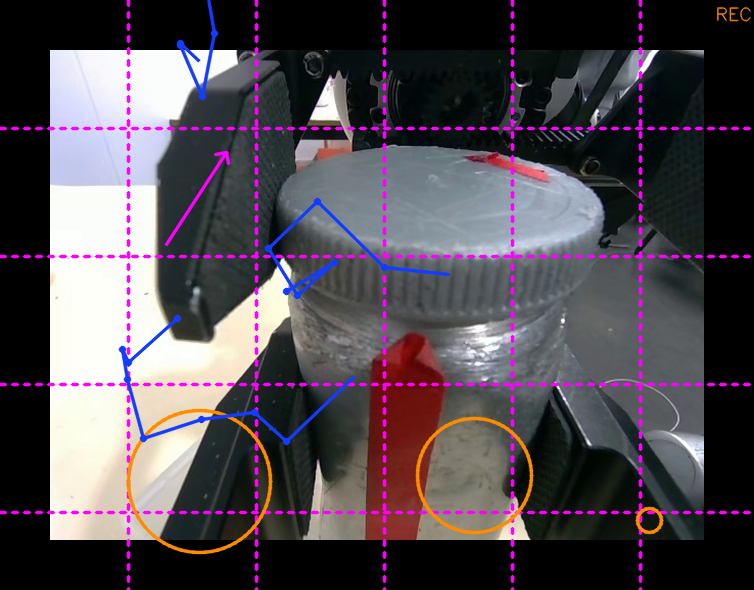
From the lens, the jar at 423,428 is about 6 centimeters away.
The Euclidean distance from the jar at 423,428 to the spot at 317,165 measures 5 centimeters.
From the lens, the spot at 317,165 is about 7 centimeters away.
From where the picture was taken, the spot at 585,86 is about 11 centimeters away.
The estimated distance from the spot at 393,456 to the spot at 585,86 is 11 centimeters.
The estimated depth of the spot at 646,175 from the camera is 8 centimeters.
